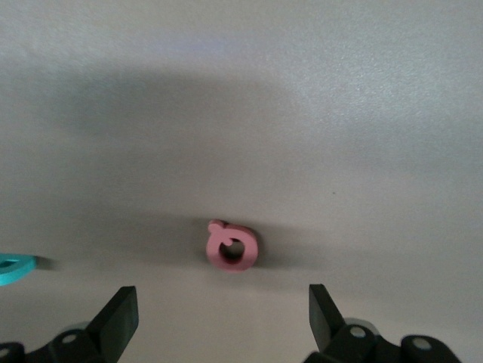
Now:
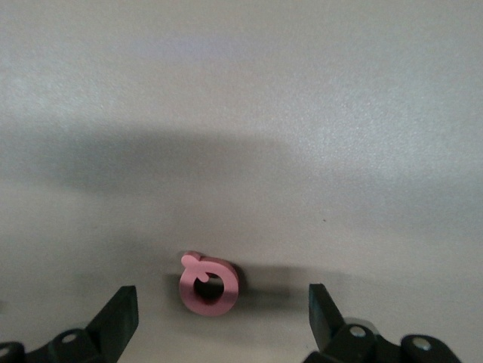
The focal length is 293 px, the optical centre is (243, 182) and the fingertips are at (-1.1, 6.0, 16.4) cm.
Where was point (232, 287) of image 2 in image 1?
[252, 249]
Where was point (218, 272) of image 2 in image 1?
[240, 237]
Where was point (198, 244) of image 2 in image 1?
[217, 206]
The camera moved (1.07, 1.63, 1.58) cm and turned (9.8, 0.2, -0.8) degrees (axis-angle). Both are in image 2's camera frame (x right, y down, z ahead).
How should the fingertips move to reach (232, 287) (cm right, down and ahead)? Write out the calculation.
In image 1: (252, 249)
Lens distortion: small
With the camera's turn undone = (252, 249) rotated by (-9.8, -0.2, 0.8) degrees = (250, 305)
Shift in x = 250 - 232 = 18 px
Pixels from centre = 250 - 243 = 7 px
Depth = (focal length × move right - pixels from centre × move ahead) / shift = (293 × 1.07 - 7 × 1.58) / 18 = (313.51 - 11.06) / 18 = 302.45 / 18 = 16.8 cm
Right of the camera = (x - centre x) × depth / focal length = (232 - 243) × 16.8 / 293 = -0.6 cm
Down from the camera = (y - centre y) × depth / focal length = (287 - 182) × 16.8 / 293 = 6.0 cm
Offset = (right, down, depth) - fingertips = (-0.6, 6.0, 16.8) - (-1.1, 6.0, 16.4) = (0.5, 0.0, 0.4) cm
Between the fingers? yes
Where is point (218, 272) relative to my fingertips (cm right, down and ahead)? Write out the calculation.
In image 1: (240, 237)
Lens distortion: small
With the camera's turn undone = (240, 237) rotated by (-9.8, -0.2, 0.8) degrees = (238, 291)
Shift in x = 238 - 218 = 20 px
Pixels from centre = 238 - 243 = -5 px
Depth = (focal length × move right - pixels from centre × move ahead) / shift = (293 × 1.07 - (-5) × 1.58) / 20 = (313.51 - (-7.9)) / 20 = 321.41 / 20 = 16.1 cm
Right of the camera = (x - centre x) × depth / focal length = (218 - 243) × 16.1 / 293 = -1.4 cm
Down from the camera = (y - centre y) × depth / focal length = (272 - 182) × 16.1 / 293 = 4.9 cm
Offset = (right, down, depth) - fingertips = (-1.4, 4.9, 16.1) - (-1.1, 6.0, 16.4) = (-0.3, -1.1, -0.3) cm
Between the fingers? maybe
